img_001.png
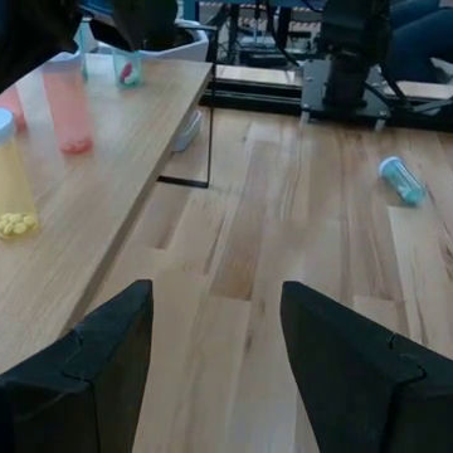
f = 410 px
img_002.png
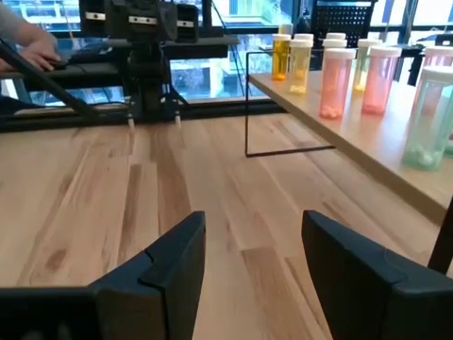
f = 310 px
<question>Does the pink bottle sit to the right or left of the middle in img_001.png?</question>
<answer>left</answer>
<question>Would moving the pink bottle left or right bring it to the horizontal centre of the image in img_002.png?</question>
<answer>left</answer>
